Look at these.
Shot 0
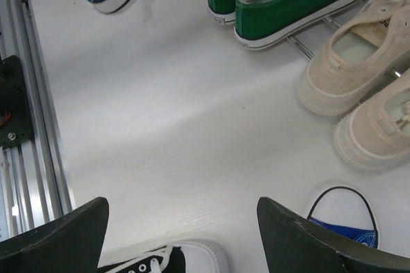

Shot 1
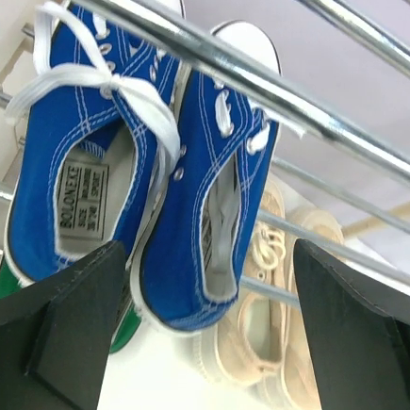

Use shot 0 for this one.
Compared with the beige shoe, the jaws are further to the left in the image.
